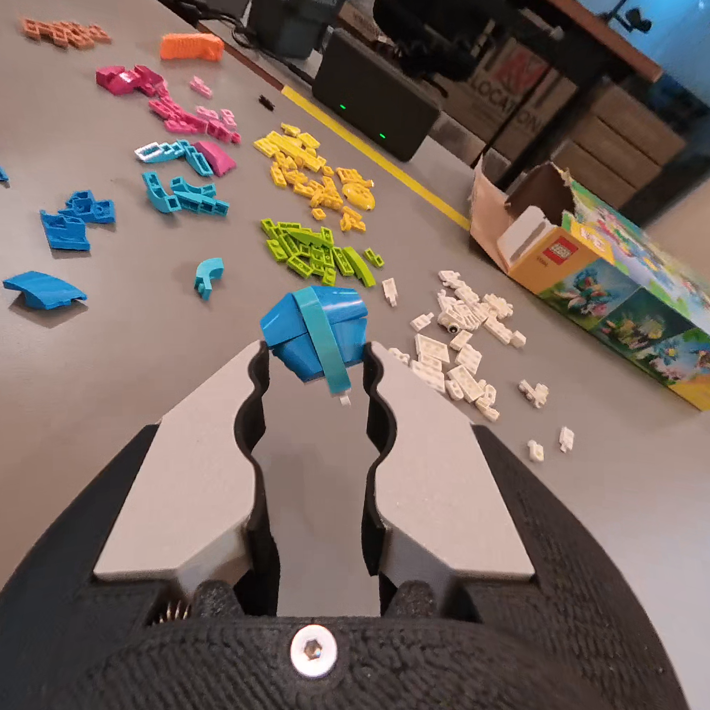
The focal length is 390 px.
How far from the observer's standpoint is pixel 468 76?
2.022 meters

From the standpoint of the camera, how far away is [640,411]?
1.228 feet

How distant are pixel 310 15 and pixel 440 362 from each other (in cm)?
40.1

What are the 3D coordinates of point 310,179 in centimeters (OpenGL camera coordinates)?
(-4.0, 14.2, -32.8)

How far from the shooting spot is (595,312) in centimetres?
40.4

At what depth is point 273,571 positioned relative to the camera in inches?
5.50

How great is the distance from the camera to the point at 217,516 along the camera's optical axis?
6.8 cm

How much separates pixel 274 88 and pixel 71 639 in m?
0.465

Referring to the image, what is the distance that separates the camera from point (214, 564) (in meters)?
0.062

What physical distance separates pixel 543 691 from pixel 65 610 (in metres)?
0.066

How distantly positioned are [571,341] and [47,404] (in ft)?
1.335

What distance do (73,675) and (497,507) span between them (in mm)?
70

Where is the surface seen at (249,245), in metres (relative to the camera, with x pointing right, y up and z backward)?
(-0.068, 0.067, -0.242)

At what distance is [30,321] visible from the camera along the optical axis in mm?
147

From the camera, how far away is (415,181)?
43.2cm

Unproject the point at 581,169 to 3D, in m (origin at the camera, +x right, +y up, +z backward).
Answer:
(1.765, 1.454, -3.428)

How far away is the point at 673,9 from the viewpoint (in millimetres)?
2832

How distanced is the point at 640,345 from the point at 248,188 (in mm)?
393
